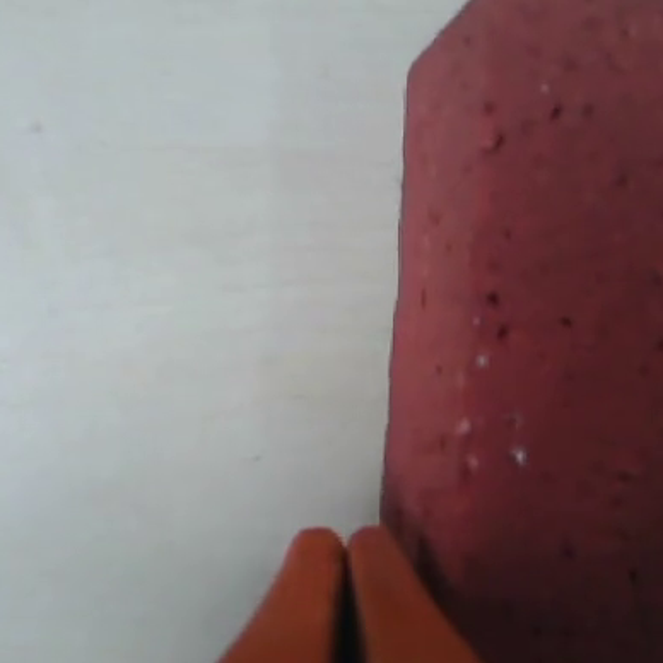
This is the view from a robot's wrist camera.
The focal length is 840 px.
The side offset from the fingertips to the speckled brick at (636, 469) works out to 0.034 meters right.
